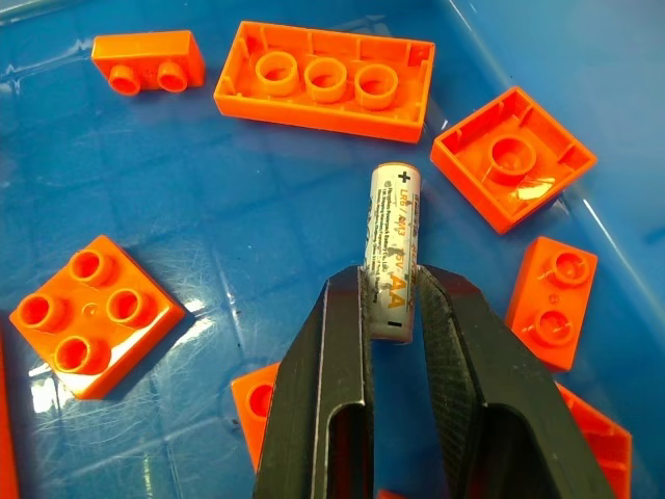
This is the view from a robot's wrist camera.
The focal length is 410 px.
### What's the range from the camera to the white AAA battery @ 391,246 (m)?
around 0.10m

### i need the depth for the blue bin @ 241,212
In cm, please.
around 12cm

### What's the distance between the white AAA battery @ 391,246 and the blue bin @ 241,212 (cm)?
around 5cm

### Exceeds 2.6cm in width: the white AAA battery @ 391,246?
nope

